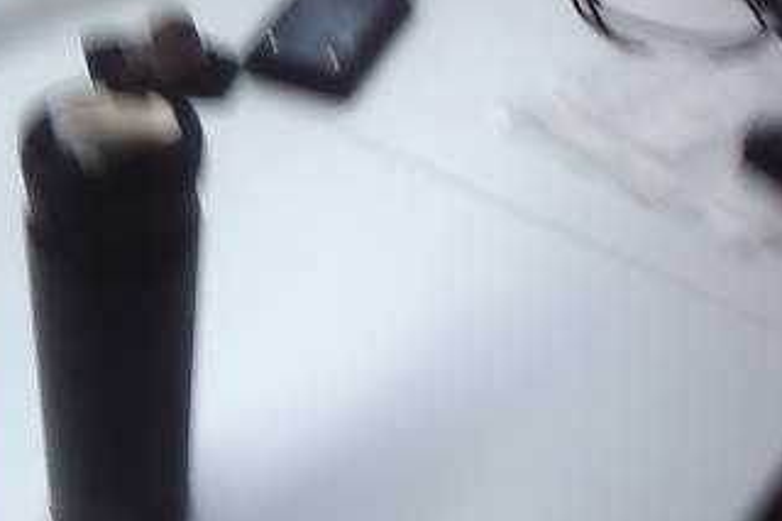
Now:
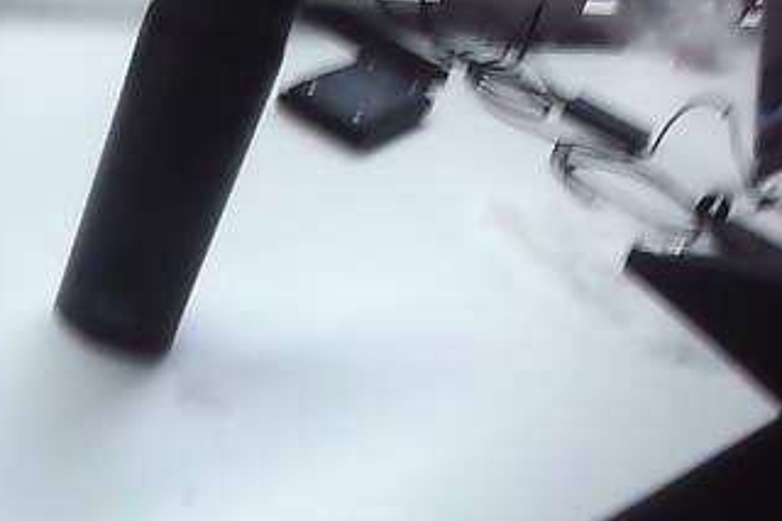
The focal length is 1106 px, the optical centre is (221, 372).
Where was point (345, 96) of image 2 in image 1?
[314, 40]
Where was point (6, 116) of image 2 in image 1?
out of view
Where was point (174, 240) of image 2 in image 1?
[151, 441]
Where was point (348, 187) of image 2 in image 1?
[341, 153]
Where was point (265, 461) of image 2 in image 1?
out of view
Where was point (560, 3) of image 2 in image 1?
out of view
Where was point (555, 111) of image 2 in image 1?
out of view
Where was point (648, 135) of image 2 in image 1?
out of view
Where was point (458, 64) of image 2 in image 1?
out of view
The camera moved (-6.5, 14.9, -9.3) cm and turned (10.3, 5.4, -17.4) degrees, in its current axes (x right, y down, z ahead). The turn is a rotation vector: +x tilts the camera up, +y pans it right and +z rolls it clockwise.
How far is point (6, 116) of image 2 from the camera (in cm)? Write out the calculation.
Same point in image 1: out of view, so can't triangulate
Depth ≈ 72.4 cm
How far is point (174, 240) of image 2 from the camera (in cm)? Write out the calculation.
Same point in image 1: (151, 441)
Lens distortion: small
Corrected for the turn = (151, 441) rotated by (-10.3, -5.4, 17.4) degrees = (-5, 603)
Shift in y = 603 − 240 = 363 px
Pixels from centre = 603 − 372 = 231 px
Depth = (focal length × move down − pixels from centre × move ahead) / shift = (1106 × 14.9 − 231 × (-9.3)) / 363 = (16479.4 − (-2148.3)) / 363 = 18627.7 / 363 = 51.3 cm
